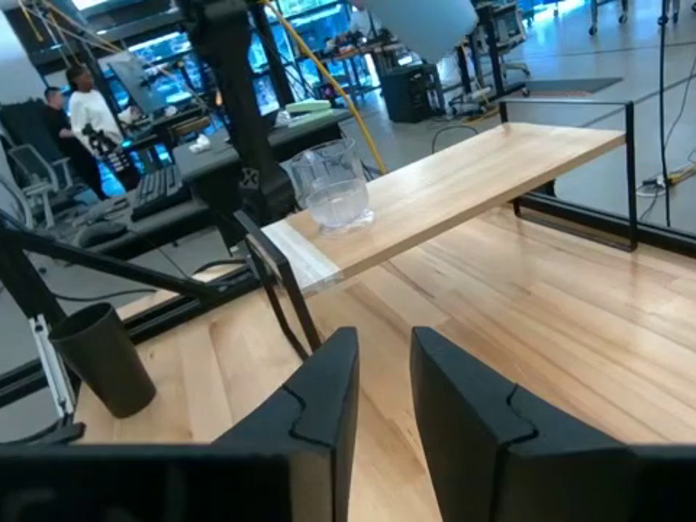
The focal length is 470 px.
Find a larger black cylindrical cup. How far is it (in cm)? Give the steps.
Position in the image: (90, 338)
Opposite edges: (74, 314), (140, 409)
Size in the image = √((140 − 74)² + (409 − 314)²) = 116 px
Real size ≈ 14.3 cm
Distance from the camera = focal length × real size / size in the image = 470 × 14.3 / 116 = 57.9 cm
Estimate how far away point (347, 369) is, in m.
0.081
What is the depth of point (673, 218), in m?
1.982
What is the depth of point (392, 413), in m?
0.457
